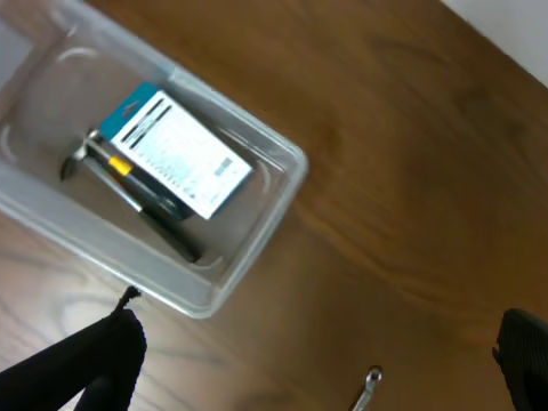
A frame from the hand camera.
> Horizontally in the image, which side of the box located at (178, 154) is the gripper on?
A. right
B. left
A. right
> Does the tools located at (166, 230) lie to the left of the gripper?
A. Yes
B. No
A. Yes
> To reach the tools located at (166, 230), which vertical direction in the picture must the box located at (178, 154) travel?
A. down
B. up
A. down
> If we drive the gripper forward 60 cm, do the fingertips go past the point where they'd be even with the tools located at (166, 230)?
A. No
B. Yes
B. Yes
